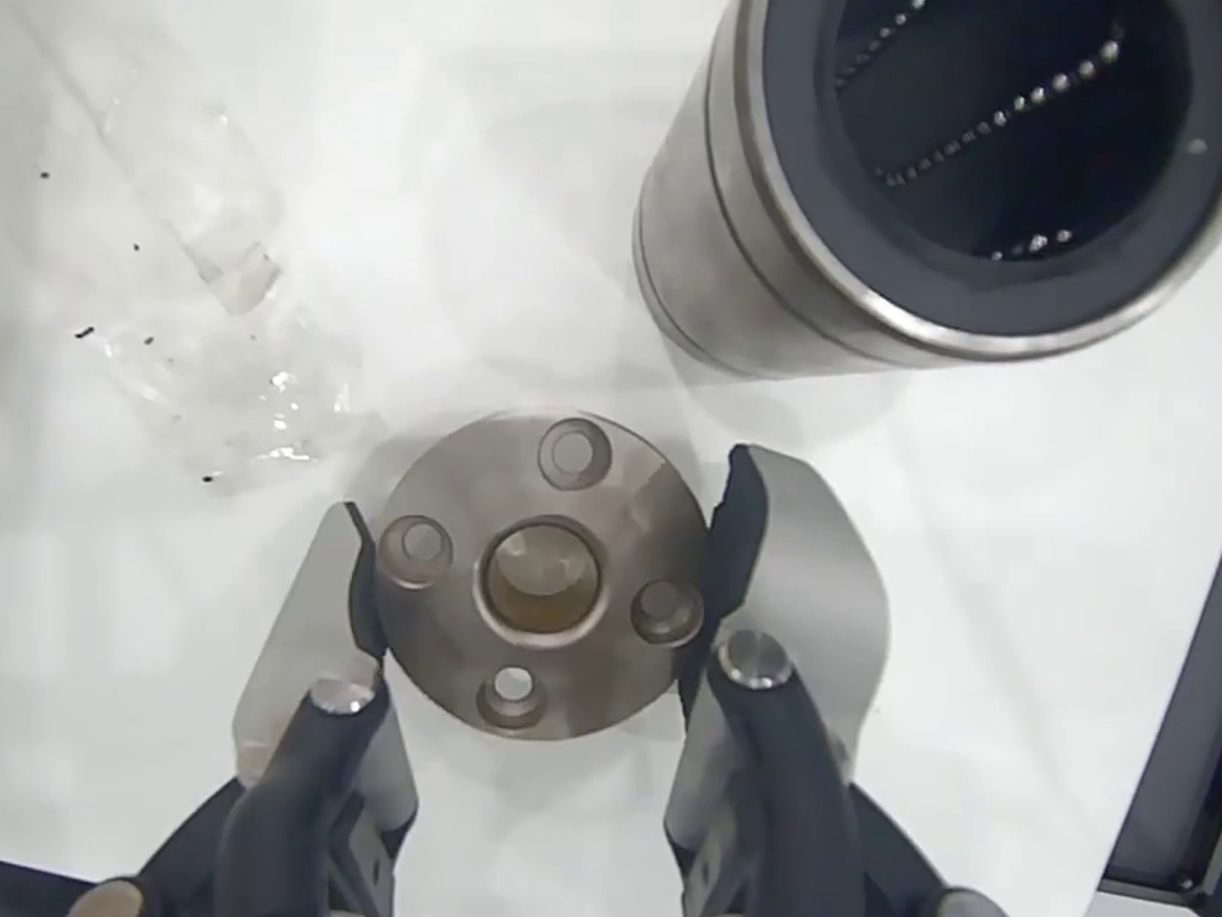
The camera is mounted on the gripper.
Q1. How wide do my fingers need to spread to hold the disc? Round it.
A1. 0.05 m

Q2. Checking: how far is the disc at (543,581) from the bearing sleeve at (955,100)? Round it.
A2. 0.09 m

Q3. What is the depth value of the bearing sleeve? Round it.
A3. 0.09 m

